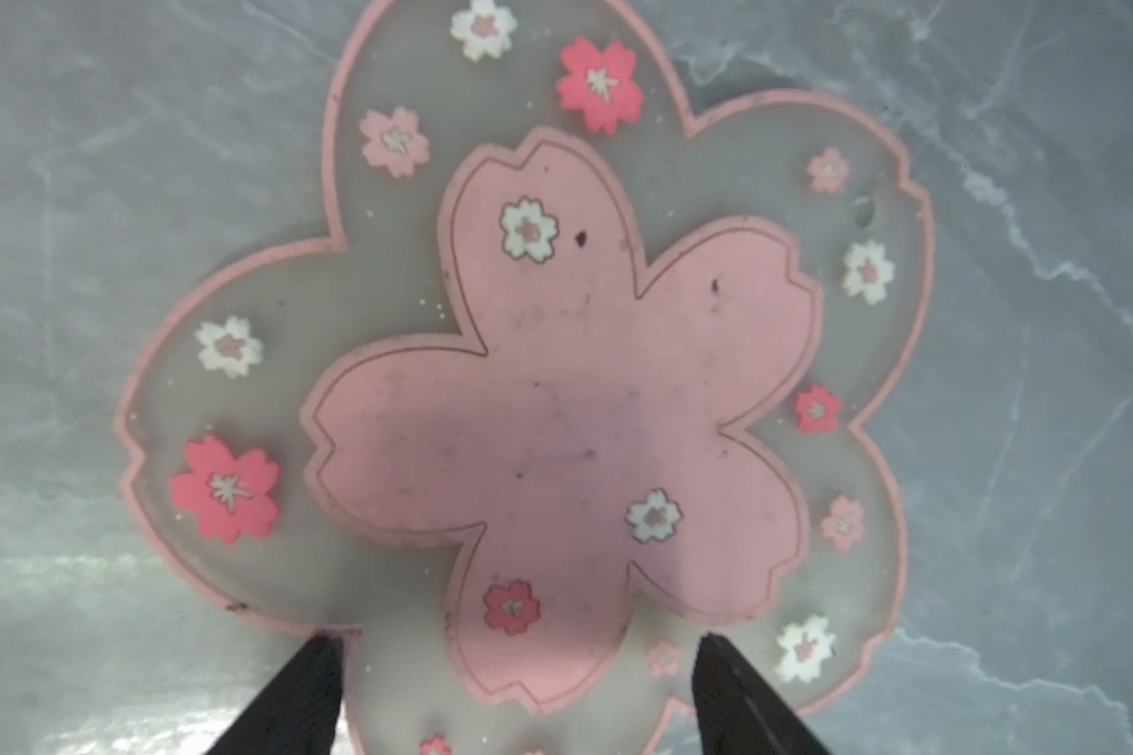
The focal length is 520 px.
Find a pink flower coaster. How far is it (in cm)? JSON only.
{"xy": [558, 381], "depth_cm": 9.6}
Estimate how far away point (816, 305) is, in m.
0.10
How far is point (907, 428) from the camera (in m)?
0.11
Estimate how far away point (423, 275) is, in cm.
9.1
